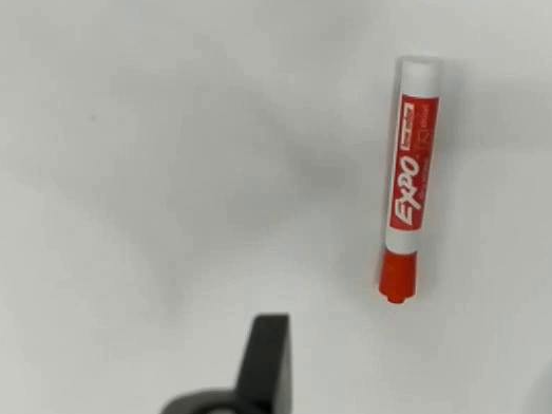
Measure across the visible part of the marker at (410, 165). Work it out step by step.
True size ≈ 12.0 cm
Endpoints: (399, 303), (420, 59)
Apparent size = √((420 − 399)² + (303 − 59)²) = 245 px
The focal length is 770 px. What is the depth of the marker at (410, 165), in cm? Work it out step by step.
Depth = focal length × true size ÷ apparent size = 770 × 12.0 ÷ 245 = 37.7 cm
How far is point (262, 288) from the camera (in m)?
0.394
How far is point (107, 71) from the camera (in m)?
0.346
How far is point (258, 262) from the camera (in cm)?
38.8
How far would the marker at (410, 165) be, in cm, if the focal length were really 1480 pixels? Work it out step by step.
Depth = focal length × true size ÷ apparent size = 1480 × 12.0 ÷ 245 = 72.5 cm
